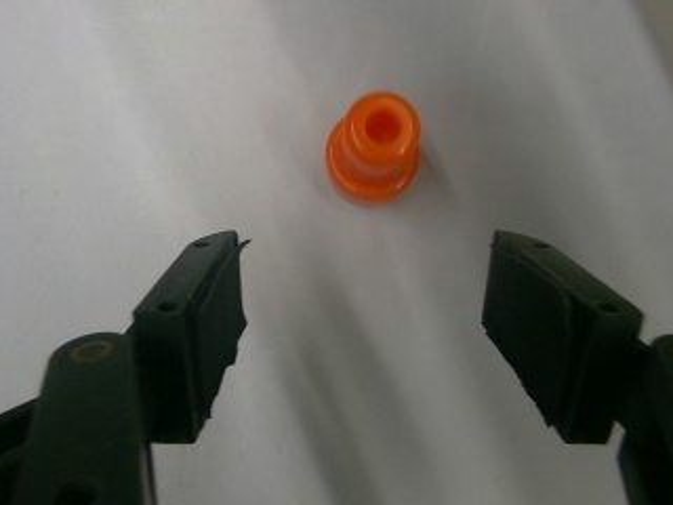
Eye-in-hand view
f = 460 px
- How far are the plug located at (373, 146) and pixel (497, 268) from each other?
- 3.8cm
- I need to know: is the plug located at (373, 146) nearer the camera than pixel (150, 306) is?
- nope
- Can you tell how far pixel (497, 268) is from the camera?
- 9.8cm
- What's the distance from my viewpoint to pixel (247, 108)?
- 14.1cm
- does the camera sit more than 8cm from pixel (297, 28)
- yep
